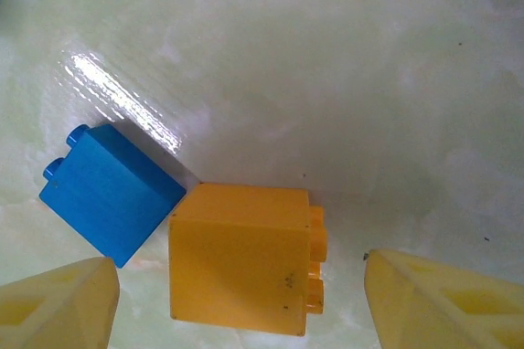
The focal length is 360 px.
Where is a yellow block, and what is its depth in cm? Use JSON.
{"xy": [246, 258], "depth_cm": 9.5}
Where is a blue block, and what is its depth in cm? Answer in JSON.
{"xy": [111, 189], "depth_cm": 11.7}
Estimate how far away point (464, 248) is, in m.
0.12
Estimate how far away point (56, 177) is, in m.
0.12
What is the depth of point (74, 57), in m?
0.13
